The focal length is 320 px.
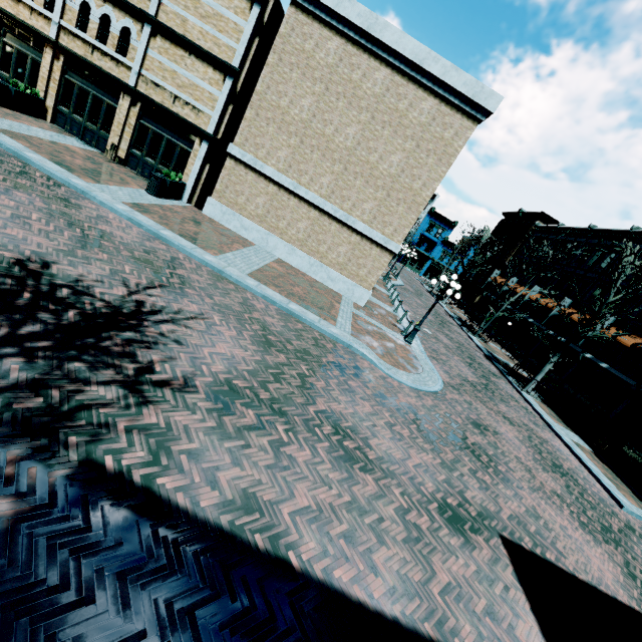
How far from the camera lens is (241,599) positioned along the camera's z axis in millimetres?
3373

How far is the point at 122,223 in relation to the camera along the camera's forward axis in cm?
1012

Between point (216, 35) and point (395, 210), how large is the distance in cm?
1065

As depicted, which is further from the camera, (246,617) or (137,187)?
(137,187)

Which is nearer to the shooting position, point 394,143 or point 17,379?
point 17,379

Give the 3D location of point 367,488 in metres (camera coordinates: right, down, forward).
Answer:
(0.83, 2.98, 5.73)

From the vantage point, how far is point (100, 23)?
14094 mm

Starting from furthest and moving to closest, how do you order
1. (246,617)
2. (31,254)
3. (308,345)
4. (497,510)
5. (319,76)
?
(319,76)
(308,345)
(497,510)
(31,254)
(246,617)

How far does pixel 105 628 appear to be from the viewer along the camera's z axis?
2.71 m

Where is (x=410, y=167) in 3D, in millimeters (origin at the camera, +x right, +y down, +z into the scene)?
(4025, -6903, 14391)

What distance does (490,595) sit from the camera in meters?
5.11

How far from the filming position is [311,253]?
16.1 m

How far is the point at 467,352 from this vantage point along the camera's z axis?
21406mm

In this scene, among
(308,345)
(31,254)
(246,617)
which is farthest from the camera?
(308,345)

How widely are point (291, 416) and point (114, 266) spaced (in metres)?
5.58

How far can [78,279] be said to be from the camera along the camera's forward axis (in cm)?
655

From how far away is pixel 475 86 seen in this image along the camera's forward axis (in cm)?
1299

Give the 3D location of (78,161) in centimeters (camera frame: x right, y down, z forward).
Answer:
(-967, -639, 1281)

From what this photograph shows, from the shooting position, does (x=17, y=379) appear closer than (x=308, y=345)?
Yes

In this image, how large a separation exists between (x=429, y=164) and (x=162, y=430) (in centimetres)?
1474

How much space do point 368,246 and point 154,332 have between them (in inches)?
454

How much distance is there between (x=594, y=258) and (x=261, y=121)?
101 feet

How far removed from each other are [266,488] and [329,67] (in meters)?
15.9
